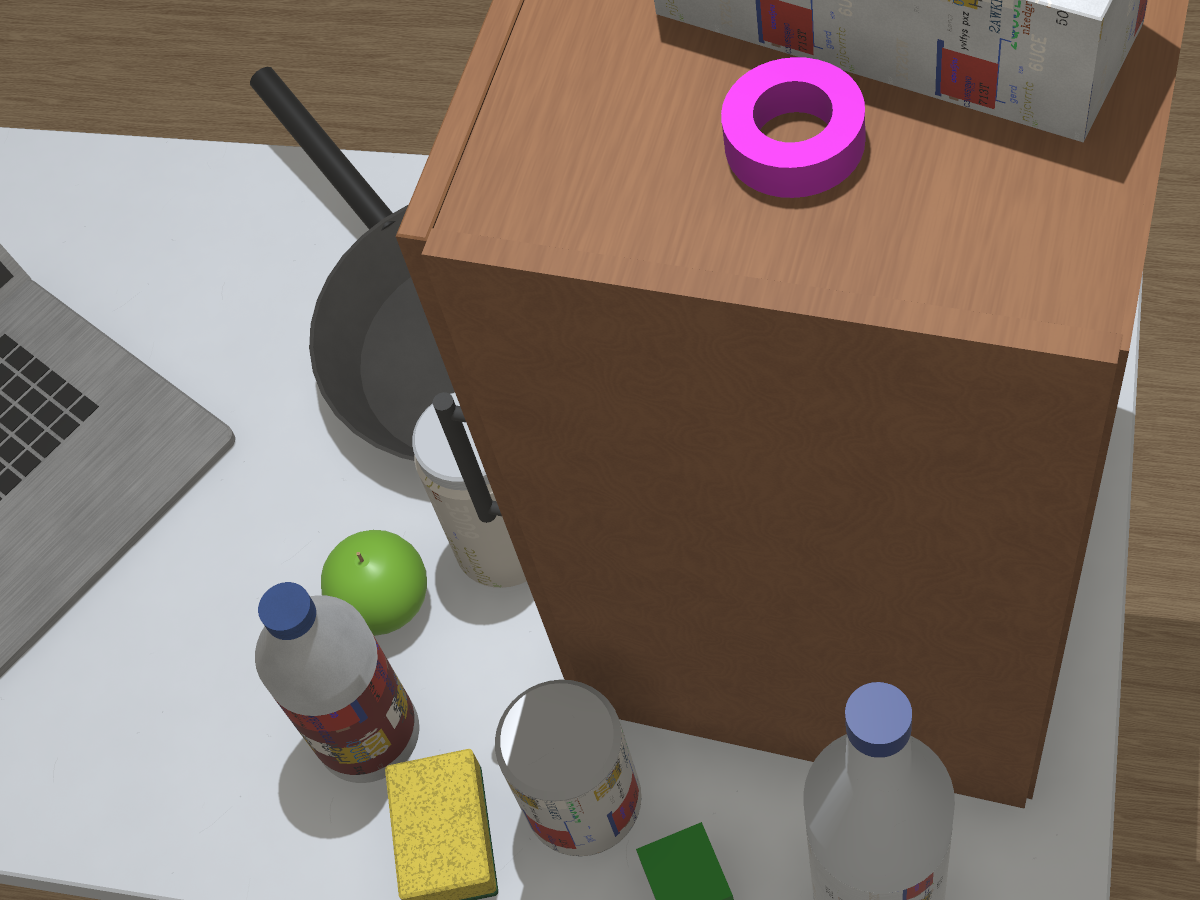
The depth of the surface at (658, 114) is 29.7 in.
The camera is separated from the bottle located at (878, 806) by 34.1 in.
The camera is separated from the surface at (537, 648) by 46.7 in.
The surface at (801, 820) and the can located at (569, 767) are 6.6 in apart.
